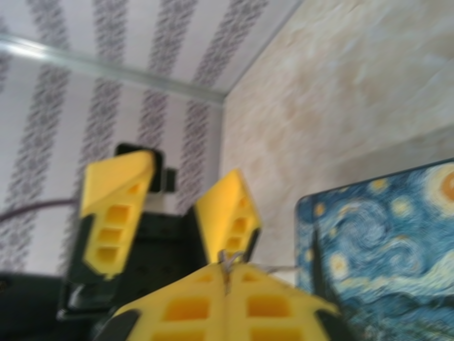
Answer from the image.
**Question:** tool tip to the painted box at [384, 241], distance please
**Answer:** 15.5 centimeters

